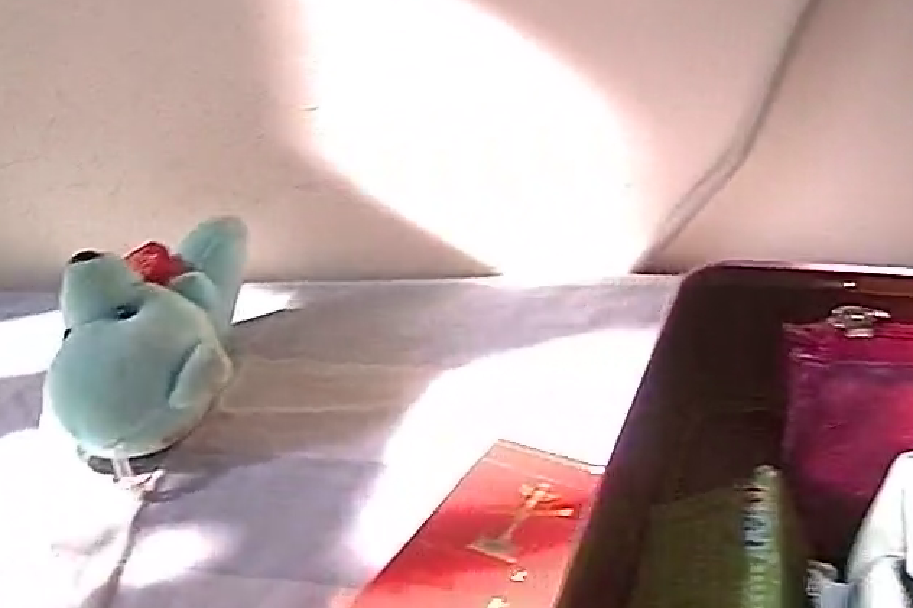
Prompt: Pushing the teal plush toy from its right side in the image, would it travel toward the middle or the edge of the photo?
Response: the edge

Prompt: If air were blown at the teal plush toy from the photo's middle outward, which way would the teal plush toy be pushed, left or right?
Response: left

